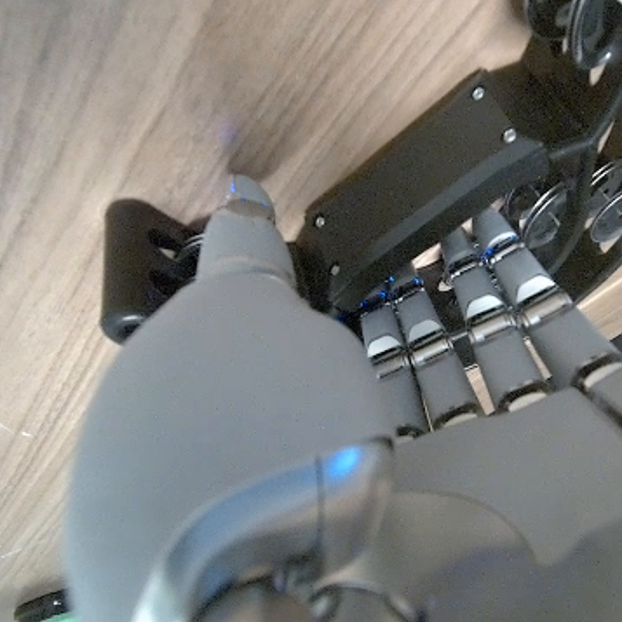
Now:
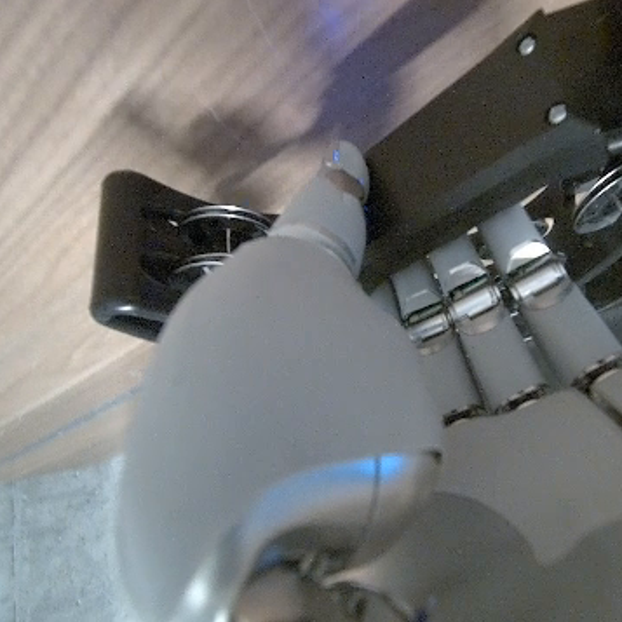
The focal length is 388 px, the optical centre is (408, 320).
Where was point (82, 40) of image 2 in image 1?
hidden
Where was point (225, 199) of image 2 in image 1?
hidden
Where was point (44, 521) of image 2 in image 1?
out of view
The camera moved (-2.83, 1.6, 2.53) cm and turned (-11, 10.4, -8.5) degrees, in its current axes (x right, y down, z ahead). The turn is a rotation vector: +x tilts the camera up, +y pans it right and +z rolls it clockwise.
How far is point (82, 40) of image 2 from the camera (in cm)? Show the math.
In image 1: hidden, so can't triangulate
Depth by eye ≈ 11.7 cm
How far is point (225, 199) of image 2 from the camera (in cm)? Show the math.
In image 1: hidden, so can't triangulate
Depth by eye ≈ 20.1 cm
